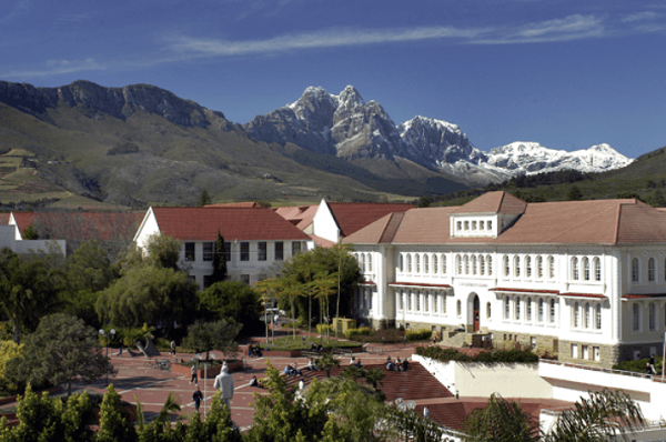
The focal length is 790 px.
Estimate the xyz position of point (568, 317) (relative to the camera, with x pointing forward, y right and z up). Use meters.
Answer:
(57.31, 17.01, -6.93)

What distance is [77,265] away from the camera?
257 ft

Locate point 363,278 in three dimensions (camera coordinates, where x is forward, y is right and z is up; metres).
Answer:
(76.19, 2.93, -5.48)

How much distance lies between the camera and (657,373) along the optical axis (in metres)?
51.2

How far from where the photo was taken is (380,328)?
73.4 metres

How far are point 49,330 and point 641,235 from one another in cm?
3984

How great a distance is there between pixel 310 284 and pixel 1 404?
1227 inches

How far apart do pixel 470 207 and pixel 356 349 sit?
611 inches

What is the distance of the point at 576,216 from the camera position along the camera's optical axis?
199 ft

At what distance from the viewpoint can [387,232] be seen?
7519 centimetres

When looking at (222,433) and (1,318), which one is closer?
(222,433)

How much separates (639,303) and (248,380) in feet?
90.3

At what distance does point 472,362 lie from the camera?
55719mm

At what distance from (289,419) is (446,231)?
45.0 m

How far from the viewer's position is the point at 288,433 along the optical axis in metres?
26.8

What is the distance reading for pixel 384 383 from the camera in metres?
54.2

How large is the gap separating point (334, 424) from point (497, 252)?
39.5 meters

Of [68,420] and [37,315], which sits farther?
[37,315]

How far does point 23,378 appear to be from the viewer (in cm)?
4681

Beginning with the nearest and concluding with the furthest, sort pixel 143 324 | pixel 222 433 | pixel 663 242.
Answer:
pixel 222 433 → pixel 663 242 → pixel 143 324

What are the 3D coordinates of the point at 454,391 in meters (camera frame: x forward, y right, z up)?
(55.94, 8.56, -11.99)

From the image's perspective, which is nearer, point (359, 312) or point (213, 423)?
point (213, 423)

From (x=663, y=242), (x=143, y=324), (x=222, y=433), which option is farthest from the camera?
(x=143, y=324)
